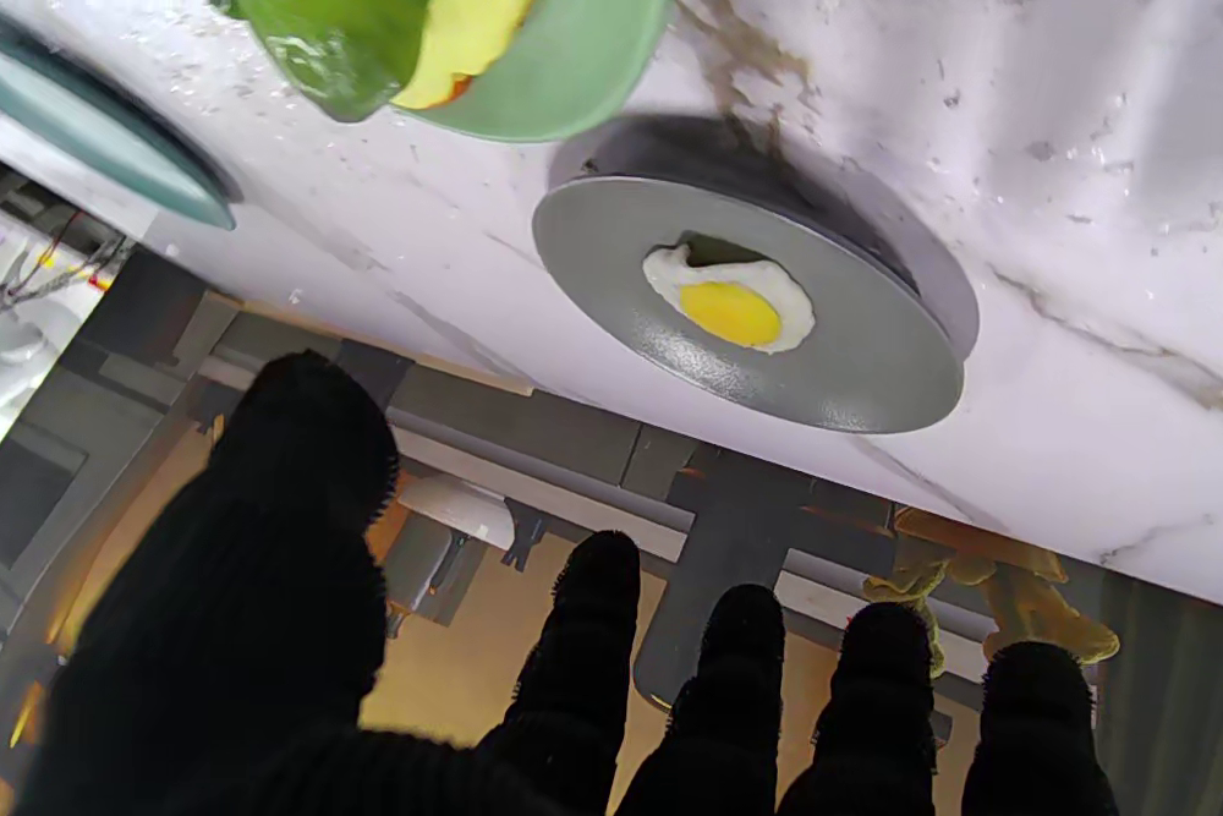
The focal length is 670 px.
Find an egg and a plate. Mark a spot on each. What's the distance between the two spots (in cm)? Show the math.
Egg: pixel (744, 301), depth ≈ 26.6 cm
Plate: pixel (868, 381), depth ≈ 27.8 cm
Gap across the image ≈ 6.1 cm
Depth gap = 27.8 - 26.6 = 1.2 cm
Straight-line distance = √(gap across the image² + depth gap²) = √(6.1² + 1.2²) = 6.2 cm
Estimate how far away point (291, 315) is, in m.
0.85
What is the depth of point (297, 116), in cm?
31.9
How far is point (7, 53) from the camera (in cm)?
34.4
